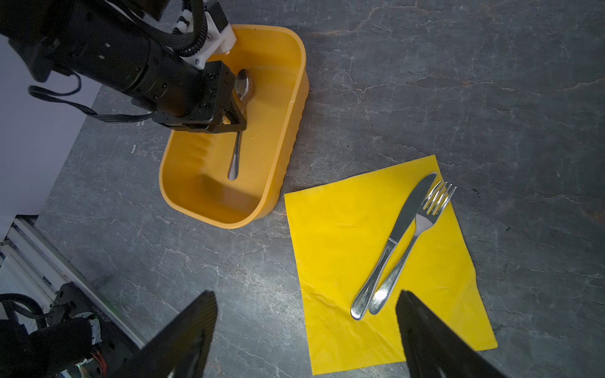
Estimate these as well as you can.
hand lateral shift for the orange-yellow tub at (284, 137) = 0.02 meters left.
left or right from the jaws to the paper napkin at (340, 249) = Right.
the orange-yellow tub at (284, 137) vert. offset from the gripper axis, wrist cam = 0.02 meters up.
jaw tips to the paper napkin at (340, 249) forward along the gripper's axis = 0.14 meters.
the orange-yellow tub at (284, 137) distance along gripper axis = 0.18 meters.
